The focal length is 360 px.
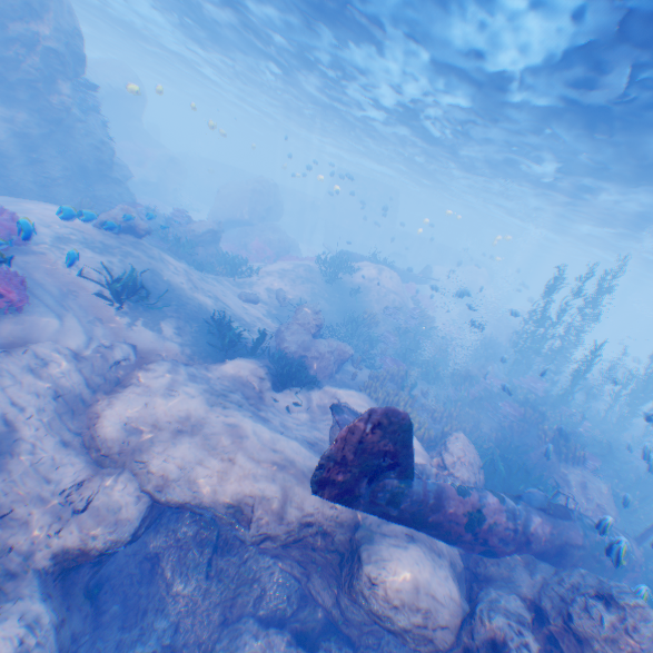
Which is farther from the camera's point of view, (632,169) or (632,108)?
(632,169)

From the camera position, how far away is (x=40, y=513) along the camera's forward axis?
6.42m

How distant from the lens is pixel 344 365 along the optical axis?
15824mm

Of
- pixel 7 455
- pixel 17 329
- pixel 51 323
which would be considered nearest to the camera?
pixel 7 455

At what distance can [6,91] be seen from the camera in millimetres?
14039

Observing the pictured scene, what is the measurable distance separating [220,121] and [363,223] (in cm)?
4795

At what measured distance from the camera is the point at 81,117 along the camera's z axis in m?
16.9

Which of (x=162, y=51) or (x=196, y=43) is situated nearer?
(x=196, y=43)

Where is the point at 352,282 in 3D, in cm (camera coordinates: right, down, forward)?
(164, -284, 2252)

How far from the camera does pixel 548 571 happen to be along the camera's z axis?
7.14m

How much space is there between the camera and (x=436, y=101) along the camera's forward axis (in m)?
17.8

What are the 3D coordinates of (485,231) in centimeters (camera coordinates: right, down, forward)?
(3361, -2000, 7412)

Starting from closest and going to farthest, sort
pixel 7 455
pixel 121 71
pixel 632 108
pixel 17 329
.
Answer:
pixel 7 455 → pixel 17 329 → pixel 632 108 → pixel 121 71

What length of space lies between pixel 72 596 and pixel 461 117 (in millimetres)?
23330

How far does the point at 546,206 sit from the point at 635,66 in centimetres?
2306

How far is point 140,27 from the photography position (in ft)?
88.2

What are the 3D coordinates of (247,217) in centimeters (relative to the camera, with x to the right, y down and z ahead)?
(-628, -872, 2826)

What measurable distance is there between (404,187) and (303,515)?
188 ft

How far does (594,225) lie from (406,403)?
28.3 meters

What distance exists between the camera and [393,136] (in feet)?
92.1

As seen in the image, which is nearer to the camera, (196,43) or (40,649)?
(40,649)

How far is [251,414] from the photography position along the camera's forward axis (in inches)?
349

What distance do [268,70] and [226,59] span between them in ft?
13.9
